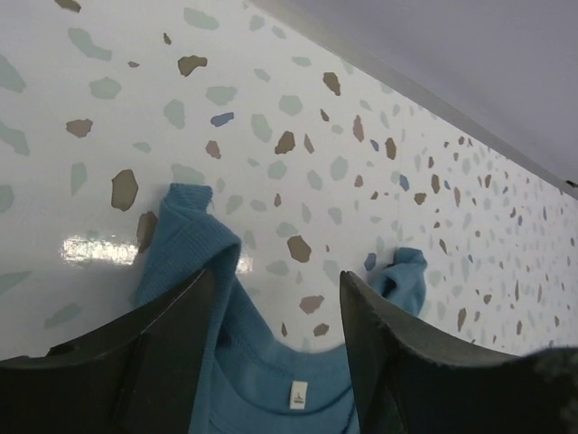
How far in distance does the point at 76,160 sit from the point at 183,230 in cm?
5.8

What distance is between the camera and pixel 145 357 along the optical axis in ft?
0.255

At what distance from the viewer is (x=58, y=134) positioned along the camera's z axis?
0.157m

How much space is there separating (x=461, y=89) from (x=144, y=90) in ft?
0.971

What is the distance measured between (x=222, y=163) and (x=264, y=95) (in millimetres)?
56

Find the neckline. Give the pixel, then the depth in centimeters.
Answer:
[272, 363], 21.0 centimeters

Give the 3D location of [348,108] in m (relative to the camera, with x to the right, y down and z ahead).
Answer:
(0.041, -0.086, 0.272)

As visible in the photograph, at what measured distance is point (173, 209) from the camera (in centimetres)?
17.3

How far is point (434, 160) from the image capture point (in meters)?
0.341

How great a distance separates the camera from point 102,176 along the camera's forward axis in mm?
167

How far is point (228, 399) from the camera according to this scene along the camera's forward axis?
7.45 inches

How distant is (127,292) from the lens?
0.559 ft

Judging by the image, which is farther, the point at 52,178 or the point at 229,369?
the point at 229,369

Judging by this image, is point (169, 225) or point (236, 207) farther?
point (236, 207)

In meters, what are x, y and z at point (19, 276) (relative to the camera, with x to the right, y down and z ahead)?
(-0.115, 0.024, 0.146)

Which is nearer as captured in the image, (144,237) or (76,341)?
(76,341)

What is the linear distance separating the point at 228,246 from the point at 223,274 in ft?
0.048

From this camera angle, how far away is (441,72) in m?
0.318
